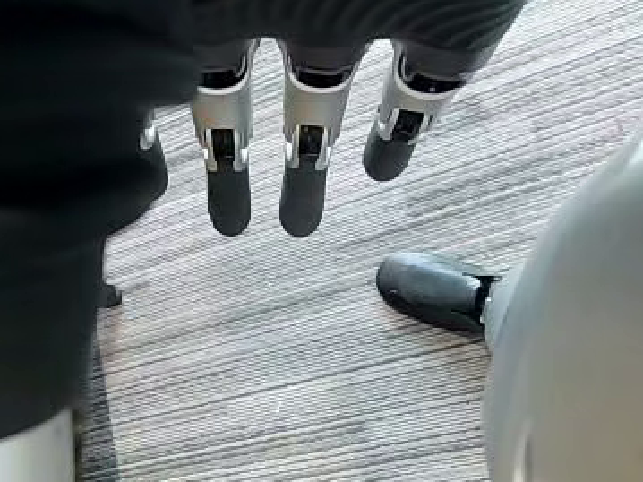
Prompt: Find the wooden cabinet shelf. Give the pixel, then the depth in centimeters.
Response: can't see any wooden cabinet shelf

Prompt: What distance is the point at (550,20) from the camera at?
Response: around 57.2 cm

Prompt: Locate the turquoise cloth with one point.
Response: no turquoise cloth visible

